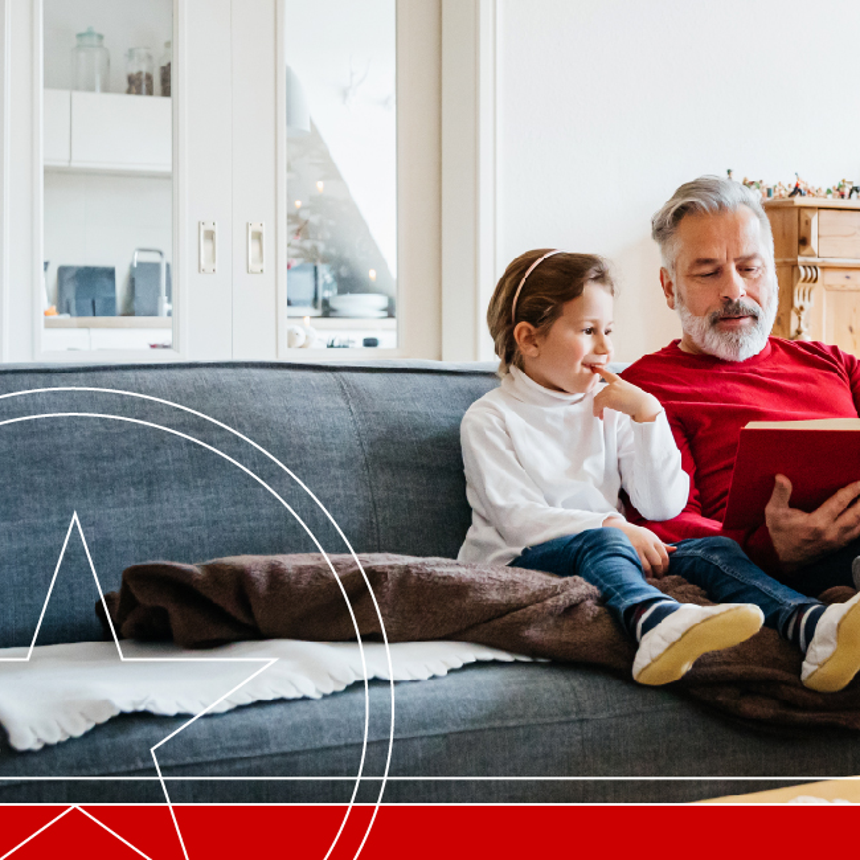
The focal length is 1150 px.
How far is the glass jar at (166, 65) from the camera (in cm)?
310.2
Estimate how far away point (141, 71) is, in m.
3.078
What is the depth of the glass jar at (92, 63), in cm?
303.7
